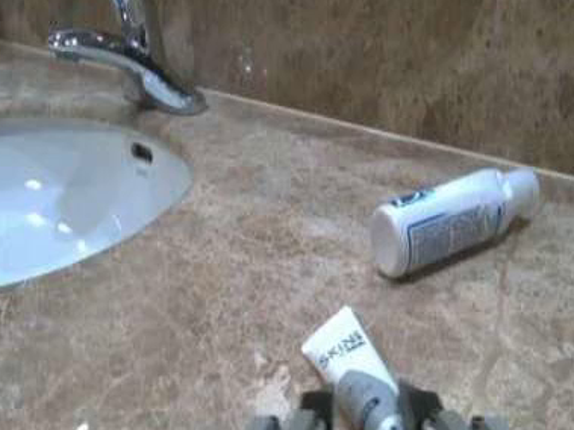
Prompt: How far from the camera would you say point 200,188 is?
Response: 46.5 cm

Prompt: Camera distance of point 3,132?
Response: 68.0 cm

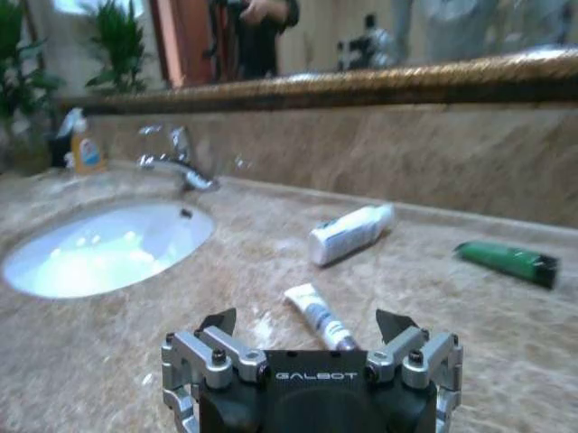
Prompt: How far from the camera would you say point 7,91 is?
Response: 105.6 cm

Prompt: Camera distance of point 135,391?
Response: 25.8 cm

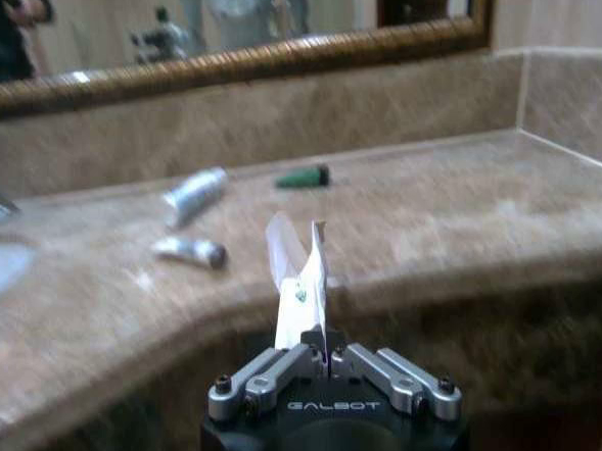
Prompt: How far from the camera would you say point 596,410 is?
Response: 51.2 cm

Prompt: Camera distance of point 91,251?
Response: 49.2 cm

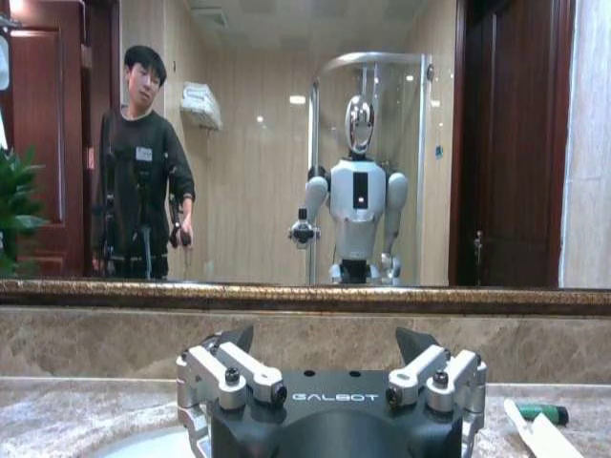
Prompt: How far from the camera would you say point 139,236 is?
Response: 152.1 cm

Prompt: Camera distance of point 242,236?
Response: 294.3 cm

